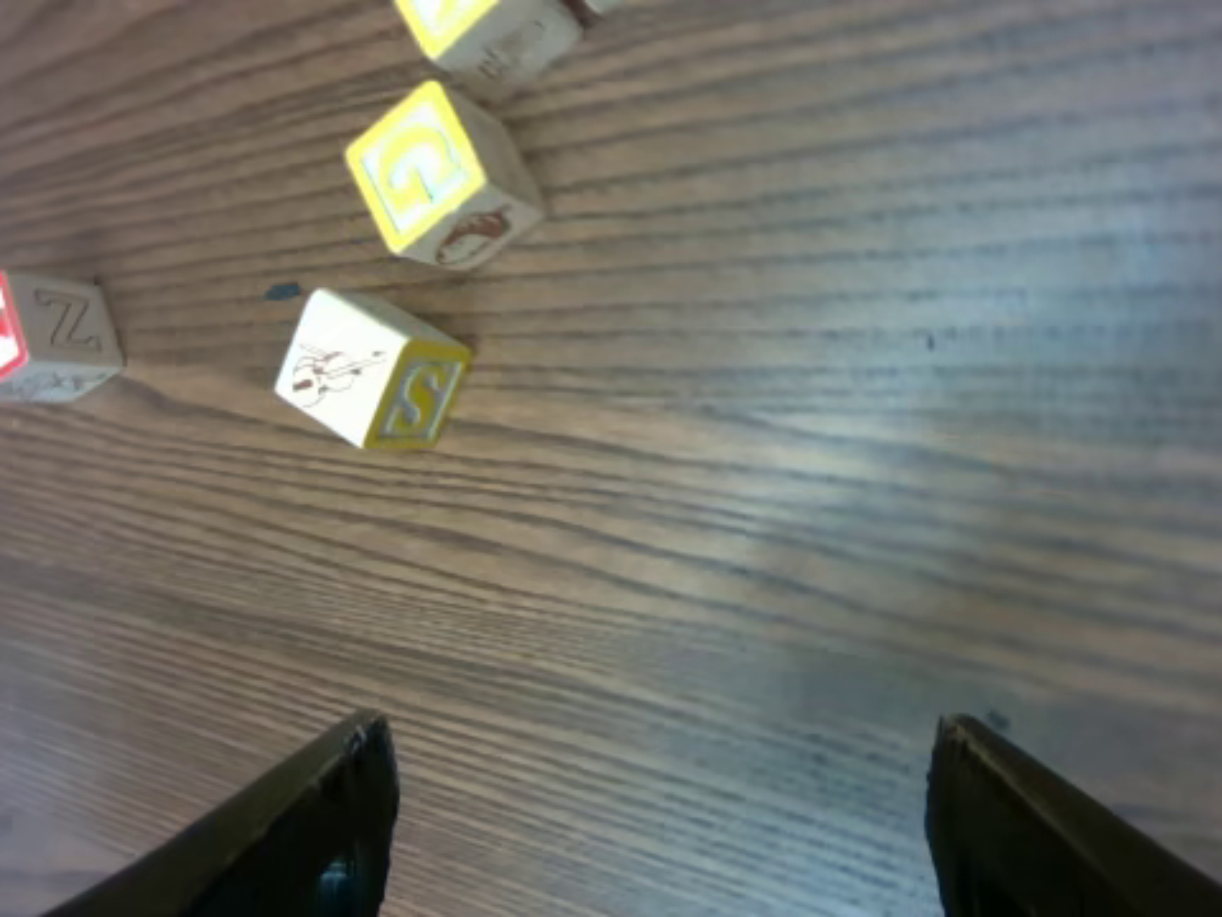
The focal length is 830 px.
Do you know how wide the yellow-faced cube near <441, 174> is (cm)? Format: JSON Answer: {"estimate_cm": 3.8}
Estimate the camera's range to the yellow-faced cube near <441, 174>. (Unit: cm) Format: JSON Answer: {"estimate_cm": 18.6}
